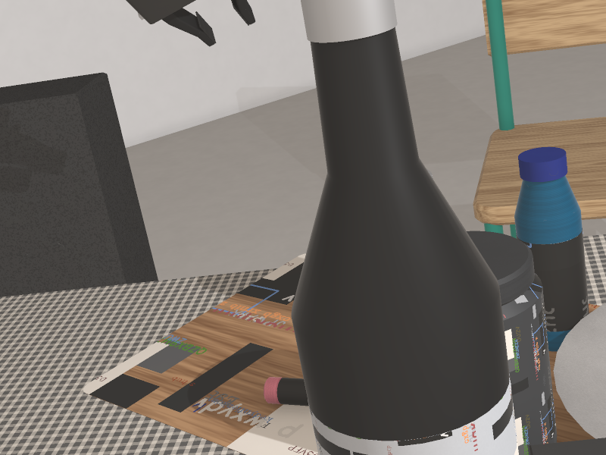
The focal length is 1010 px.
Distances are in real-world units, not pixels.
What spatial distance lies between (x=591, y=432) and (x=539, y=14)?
134.6cm

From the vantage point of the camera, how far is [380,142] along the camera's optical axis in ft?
1.083

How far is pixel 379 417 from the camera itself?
344 millimetres

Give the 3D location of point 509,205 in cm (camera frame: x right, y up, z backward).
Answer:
(31.1, 3.4, -151.7)

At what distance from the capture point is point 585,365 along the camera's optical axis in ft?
2.041

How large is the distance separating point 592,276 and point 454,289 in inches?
18.21

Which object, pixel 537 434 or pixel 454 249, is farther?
pixel 537 434

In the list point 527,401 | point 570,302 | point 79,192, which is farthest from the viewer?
point 79,192

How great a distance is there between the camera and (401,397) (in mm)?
339

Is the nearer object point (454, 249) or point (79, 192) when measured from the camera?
point (454, 249)

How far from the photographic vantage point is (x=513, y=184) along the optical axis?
5.228ft

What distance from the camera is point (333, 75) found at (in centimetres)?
32.5

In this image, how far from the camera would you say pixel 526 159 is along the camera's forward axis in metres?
0.642

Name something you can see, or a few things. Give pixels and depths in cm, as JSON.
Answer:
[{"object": "bottle", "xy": [553, 238], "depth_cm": 64.3}]

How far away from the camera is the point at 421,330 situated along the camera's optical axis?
332 millimetres

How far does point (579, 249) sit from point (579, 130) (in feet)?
3.893

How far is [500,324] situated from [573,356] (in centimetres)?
29.5

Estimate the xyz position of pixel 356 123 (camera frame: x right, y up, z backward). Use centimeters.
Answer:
(1.7, 3.4, -32.8)
